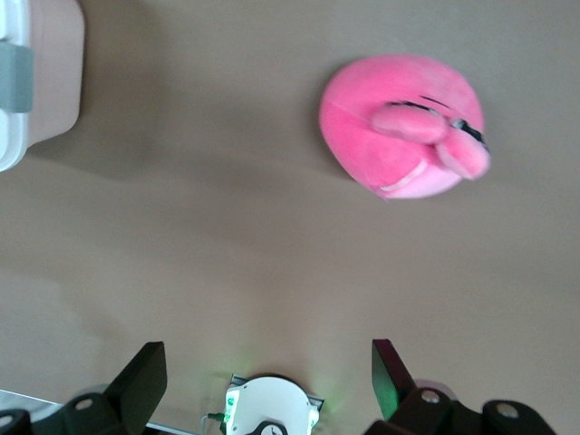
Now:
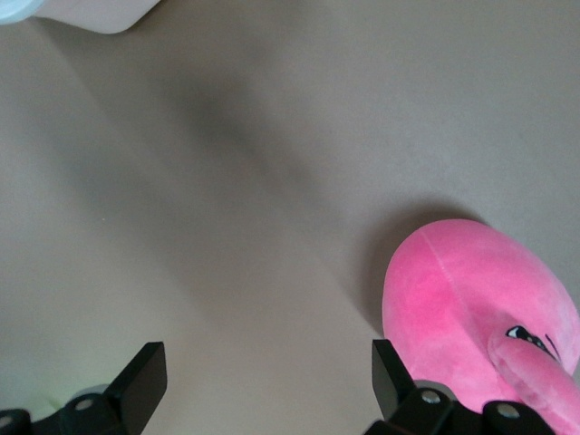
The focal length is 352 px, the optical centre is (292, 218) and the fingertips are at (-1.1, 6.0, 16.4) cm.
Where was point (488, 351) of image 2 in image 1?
[381, 131]
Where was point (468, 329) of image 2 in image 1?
[368, 128]
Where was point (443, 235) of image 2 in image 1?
[331, 86]
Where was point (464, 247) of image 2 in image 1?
[344, 84]
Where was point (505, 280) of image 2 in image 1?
[373, 84]
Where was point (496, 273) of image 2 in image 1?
[365, 84]
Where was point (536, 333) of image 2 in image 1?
[409, 99]
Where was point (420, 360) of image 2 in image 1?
[365, 168]
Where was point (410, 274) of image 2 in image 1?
[328, 125]
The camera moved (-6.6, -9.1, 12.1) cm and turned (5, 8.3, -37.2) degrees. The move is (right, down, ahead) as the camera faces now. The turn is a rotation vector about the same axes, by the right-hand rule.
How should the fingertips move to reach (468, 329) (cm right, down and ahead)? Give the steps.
In image 1: (368, 128)
Lens distortion: small
Corrected for the turn = (368, 128) rotated by (-5, -8.3, 37.2) degrees = (346, 206)
Shift in y = 206 - 329 = -123 px
Pixels from centre = 206 - 218 = -12 px
Depth = (focal length * move down - pixels from centre * move ahead) / shift = (352 * (-9.1) - (-12) * 12.1) / (-123) = (-3203.2 - (-145.2)) / (-123) = -3058 / (-123) = 24.9 cm
Right of the camera: about 12.6 cm
Down from the camera: about 7.9 cm
From the fingertips = (right, down, depth) - fingertips = (12.6, 7.9, 24.9) - (-1.1, 6.0, 16.4) = (13.7, 1.9, 8.5) cm
If I closed now, would that point be between the fingertips? no
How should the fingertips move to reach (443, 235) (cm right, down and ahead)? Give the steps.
In image 1: (331, 86)
Lens distortion: small
Corrected for the turn = (331, 86) rotated by (-5, -8.3, 37.2) degrees = (342, 152)
Shift in x = 342 - 443 = -101 px
Pixels from centre = 342 - 292 = 50 px
Depth = (focal length * move right - pixels from centre * move ahead) / shift = (352 * (-6.6) - 50 * 12.1) / (-101) = (-2323.2 - 605) / (-101) = -2928.2 / (-101) = 29.0 cm
Right of the camera = (x - centre x) * depth / focal length = (443 - 292) * 29.0 / 352 = 12.4 cm
Down from the camera = (y - centre y) * depth / focal length = (235 - 218) * 29.0 / 352 = 1.4 cm
From the fingertips = (right, down, depth) - fingertips = (12.4, 1.4, 29.0) - (-1.1, 6.0, 16.4) = (13.5, -4.6, 12.6) cm
If I closed now, would that point be between the fingertips? no
